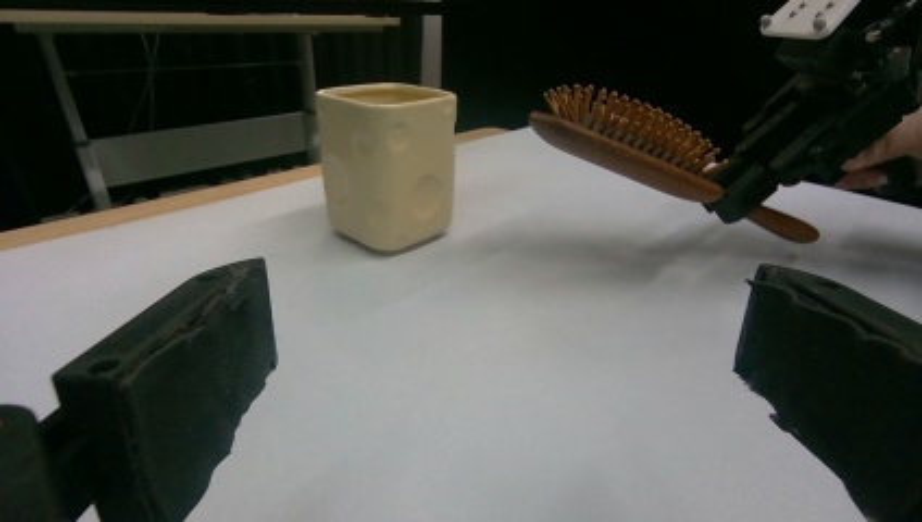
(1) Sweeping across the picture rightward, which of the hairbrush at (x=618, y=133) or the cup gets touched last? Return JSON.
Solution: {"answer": "the hairbrush"}
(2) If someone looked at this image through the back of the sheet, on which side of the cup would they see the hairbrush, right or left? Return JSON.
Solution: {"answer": "left"}
